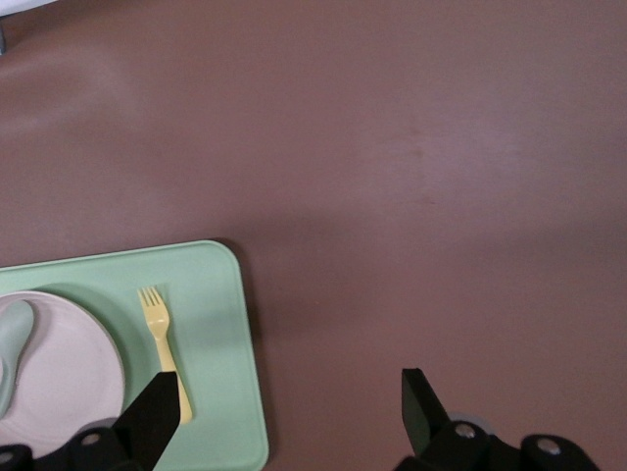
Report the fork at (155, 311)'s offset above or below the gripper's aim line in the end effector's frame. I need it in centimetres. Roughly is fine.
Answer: The TCP, moving up or down in the gripper's frame to center on the fork at (155, 311), needs to go 5 cm down.
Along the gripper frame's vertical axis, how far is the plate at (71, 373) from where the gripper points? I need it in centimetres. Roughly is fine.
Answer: The up/down move of the end effector in its own frame that lines it up with the plate at (71, 373) is 12 cm down.
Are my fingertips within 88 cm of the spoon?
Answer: Yes.
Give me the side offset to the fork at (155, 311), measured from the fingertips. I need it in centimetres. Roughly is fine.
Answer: 16 cm to the left to line up with the fork.
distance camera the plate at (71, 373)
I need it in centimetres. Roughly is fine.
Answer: It's 42 cm away.
